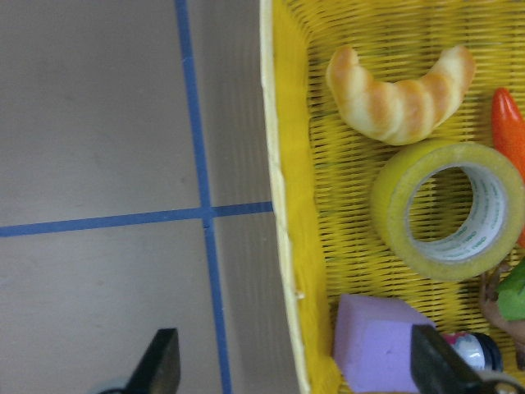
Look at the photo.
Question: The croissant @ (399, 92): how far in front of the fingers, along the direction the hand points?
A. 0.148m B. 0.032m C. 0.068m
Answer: A

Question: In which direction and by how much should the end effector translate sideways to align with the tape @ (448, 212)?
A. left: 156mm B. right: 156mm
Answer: B

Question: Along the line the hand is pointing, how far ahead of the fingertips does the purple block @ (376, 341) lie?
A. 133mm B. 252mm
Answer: A

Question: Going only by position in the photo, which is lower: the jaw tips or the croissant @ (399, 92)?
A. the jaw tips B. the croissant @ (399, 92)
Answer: A

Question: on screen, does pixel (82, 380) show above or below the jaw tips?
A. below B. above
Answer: A

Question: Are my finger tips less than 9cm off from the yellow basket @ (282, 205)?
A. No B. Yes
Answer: A

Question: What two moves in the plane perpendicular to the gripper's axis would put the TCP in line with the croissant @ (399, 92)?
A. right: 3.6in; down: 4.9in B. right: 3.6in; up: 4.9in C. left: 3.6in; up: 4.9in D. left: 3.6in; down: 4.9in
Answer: B

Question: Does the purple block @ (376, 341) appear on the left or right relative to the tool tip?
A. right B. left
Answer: A

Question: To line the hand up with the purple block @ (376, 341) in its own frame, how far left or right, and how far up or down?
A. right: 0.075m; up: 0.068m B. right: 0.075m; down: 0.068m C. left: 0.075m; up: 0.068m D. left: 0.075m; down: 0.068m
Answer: B

